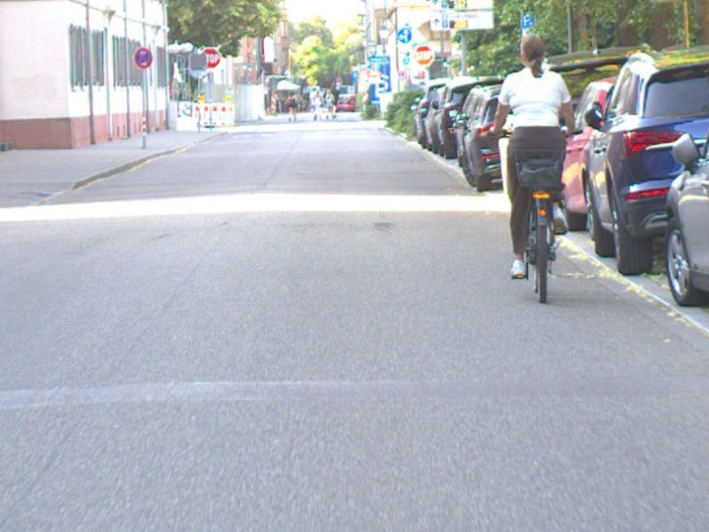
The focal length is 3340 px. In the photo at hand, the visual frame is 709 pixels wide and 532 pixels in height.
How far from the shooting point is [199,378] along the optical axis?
17.0 meters

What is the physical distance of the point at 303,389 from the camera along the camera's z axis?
16.3 meters

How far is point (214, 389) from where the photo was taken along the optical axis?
16.4 meters

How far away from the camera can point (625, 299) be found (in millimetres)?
22940
